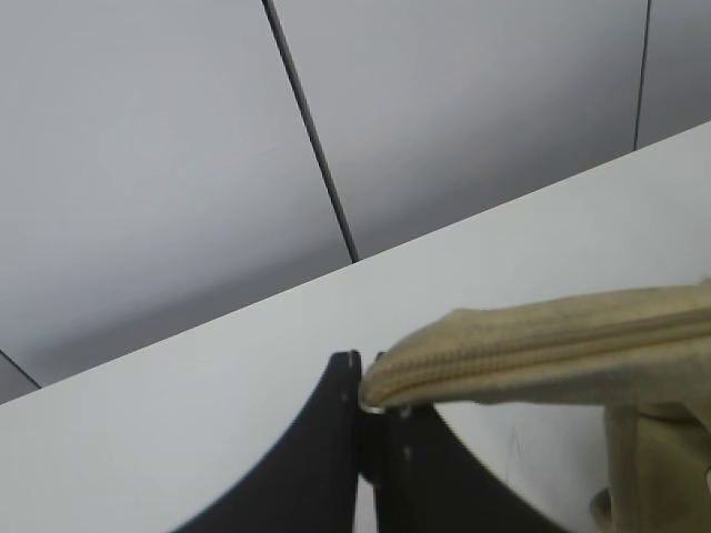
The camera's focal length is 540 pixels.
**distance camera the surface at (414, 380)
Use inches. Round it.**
Approx. 3 in

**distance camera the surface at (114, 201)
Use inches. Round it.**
Approx. 17 in

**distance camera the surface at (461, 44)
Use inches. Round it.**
Approx. 18 in

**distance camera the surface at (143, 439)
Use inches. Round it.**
Approx. 16 in

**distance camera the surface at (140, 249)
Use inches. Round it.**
Approx. 19 in

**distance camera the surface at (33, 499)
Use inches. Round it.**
Approx. 15 in

